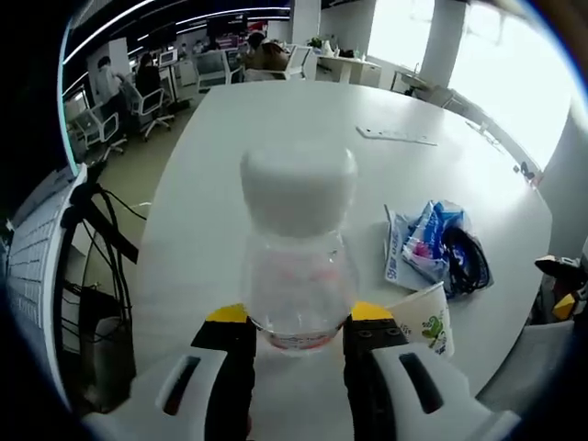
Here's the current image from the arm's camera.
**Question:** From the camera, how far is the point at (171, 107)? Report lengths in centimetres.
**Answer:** ~222.7 centimetres

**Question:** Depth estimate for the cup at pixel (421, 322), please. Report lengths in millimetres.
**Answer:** ~127 millimetres

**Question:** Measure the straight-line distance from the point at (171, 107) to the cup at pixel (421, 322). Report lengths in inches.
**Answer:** ~140.4 inches

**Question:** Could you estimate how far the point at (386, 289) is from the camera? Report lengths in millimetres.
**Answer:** ~199 millimetres

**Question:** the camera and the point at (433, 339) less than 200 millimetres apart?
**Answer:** yes

